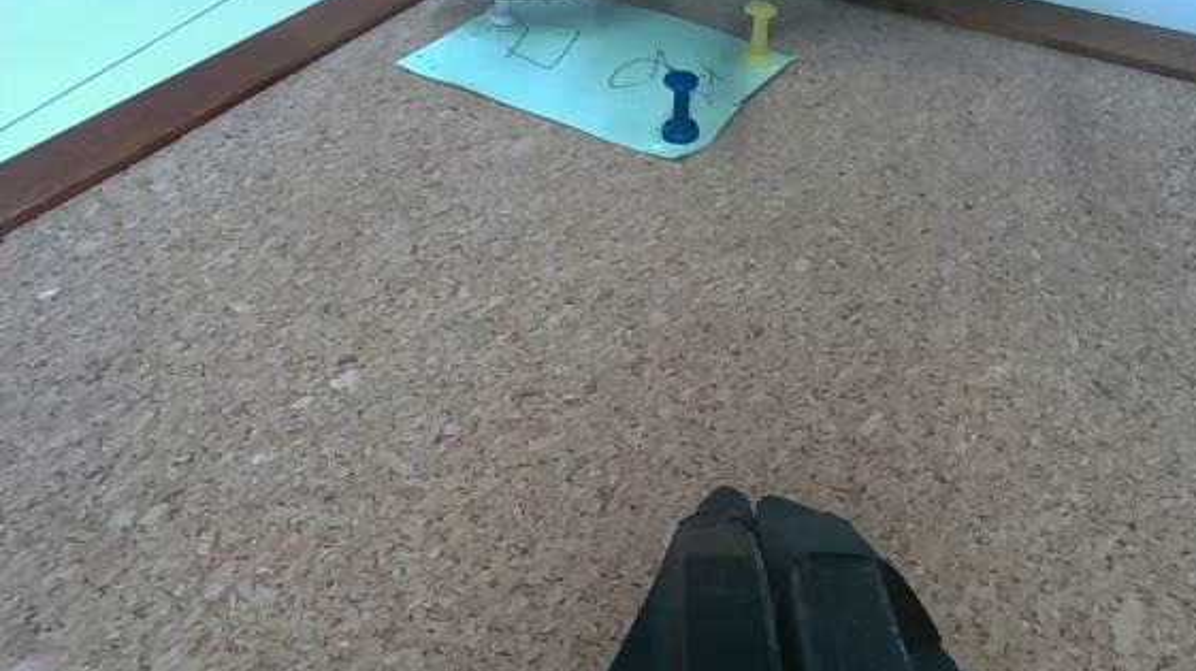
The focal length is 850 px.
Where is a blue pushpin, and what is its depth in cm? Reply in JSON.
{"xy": [679, 113], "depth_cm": 16.3}
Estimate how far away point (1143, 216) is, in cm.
15.0
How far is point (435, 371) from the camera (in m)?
0.127
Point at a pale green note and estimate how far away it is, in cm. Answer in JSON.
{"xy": [598, 77], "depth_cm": 18.3}
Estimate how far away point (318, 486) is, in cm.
11.4
